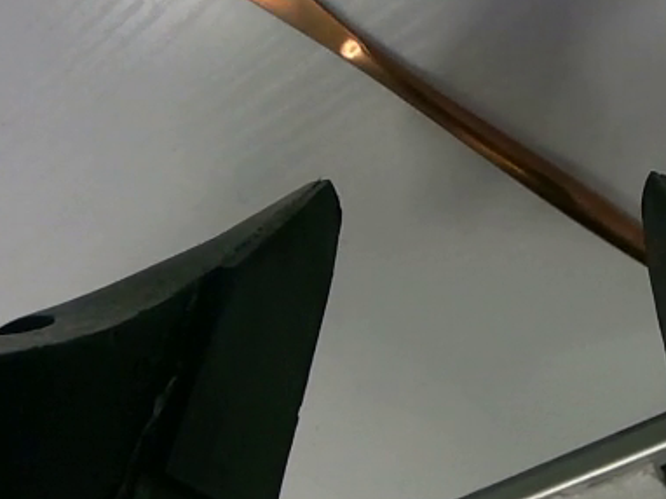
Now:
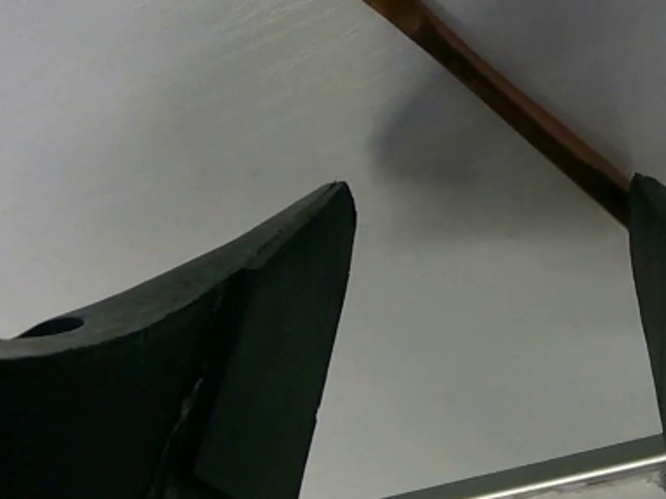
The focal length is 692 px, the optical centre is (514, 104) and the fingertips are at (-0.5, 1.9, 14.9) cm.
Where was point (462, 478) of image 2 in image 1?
[475, 490]
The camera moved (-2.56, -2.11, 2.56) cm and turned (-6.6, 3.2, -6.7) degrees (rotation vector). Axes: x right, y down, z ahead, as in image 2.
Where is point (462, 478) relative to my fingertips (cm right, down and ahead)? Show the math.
In image 1: (475, 490)
Lens distortion: small
Without the rotation = (475, 490) rotated by (6.6, -3.2, 6.7) degrees = (401, 385)
Shift in y = 385 - 478 = -93 px
Pixels from centre = 385 - 104 = 281 px
Depth = (focal length · move down - pixels from centre · move ahead) / shift = (692 · (-2.11) - 281 · 2.56) / (-93) = (-1460.12 - 719.36) / (-93) = -2179.48 / (-93) = 23.4 cm
Right of the camera ≈ -1.8 cm
Down from the camera ≈ 12.8 cm
From the fingertips = (right, down, depth) - fingertips = (-1.8, 12.8, 23.4) - (-0.5, 1.9, 14.9) = (-1.3, 10.9, 8.5) cm
Would closing now pinch that exact spot? no
